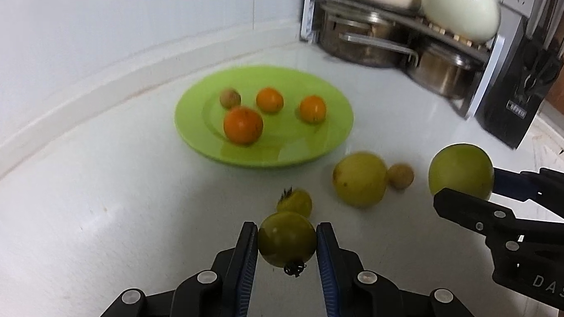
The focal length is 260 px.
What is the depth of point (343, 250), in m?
0.10
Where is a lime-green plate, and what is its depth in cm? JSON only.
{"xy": [288, 142], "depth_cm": 28.4}
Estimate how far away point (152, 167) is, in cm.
24.9
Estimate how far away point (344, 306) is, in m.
0.07
